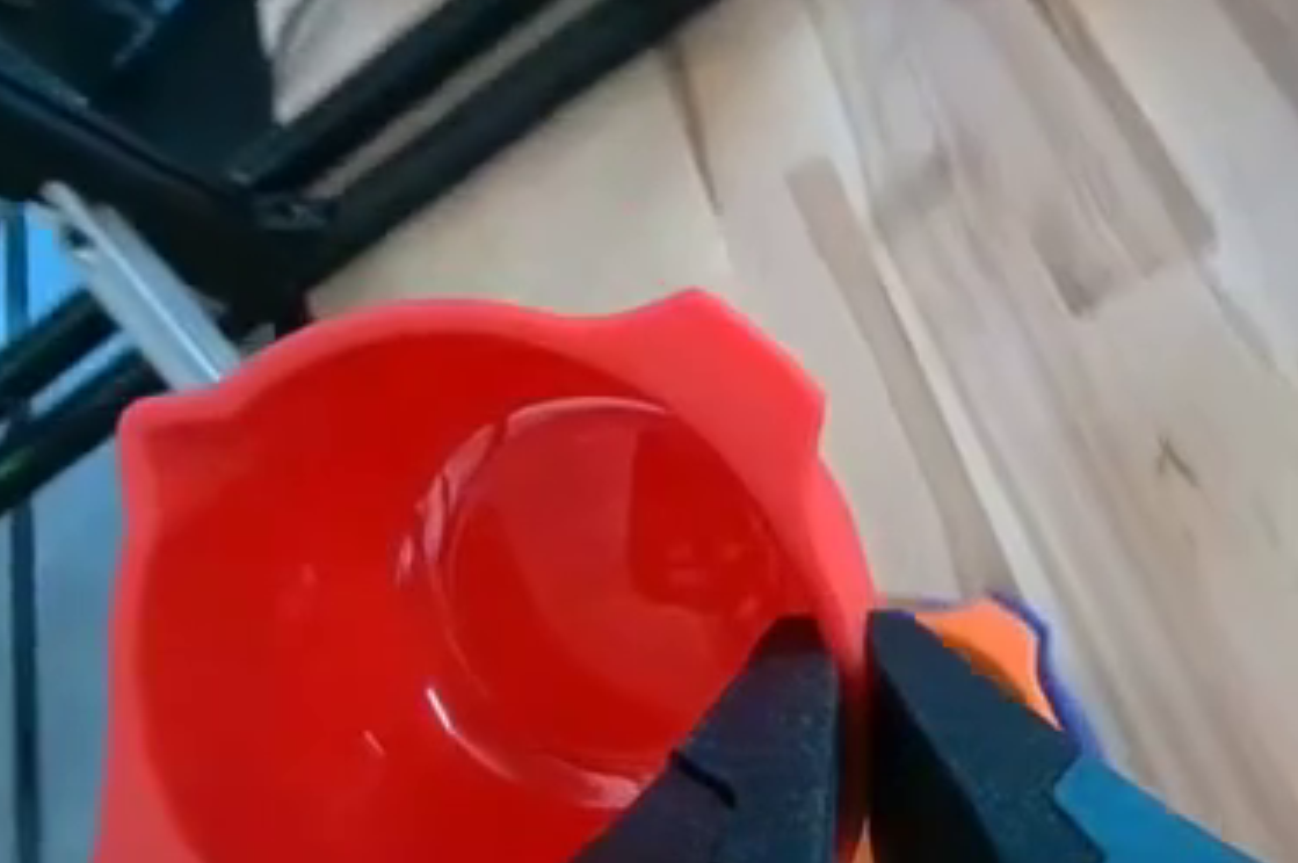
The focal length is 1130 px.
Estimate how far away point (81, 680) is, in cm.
183.7
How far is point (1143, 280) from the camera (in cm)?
31.0
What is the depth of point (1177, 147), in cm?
31.5
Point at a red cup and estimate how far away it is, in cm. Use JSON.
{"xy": [492, 516], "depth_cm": 13.5}
